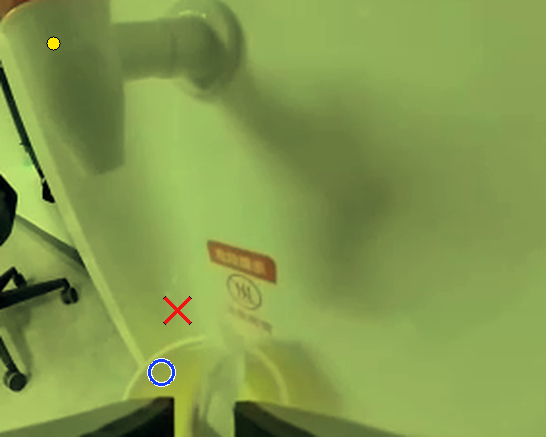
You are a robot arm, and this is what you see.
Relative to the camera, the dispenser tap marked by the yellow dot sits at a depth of 4.3 cm.
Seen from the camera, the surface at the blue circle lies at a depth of 12.3 cm.
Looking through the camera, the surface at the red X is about 15.7 cm away.
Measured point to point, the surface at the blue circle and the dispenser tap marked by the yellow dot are 13.7 cm apart.
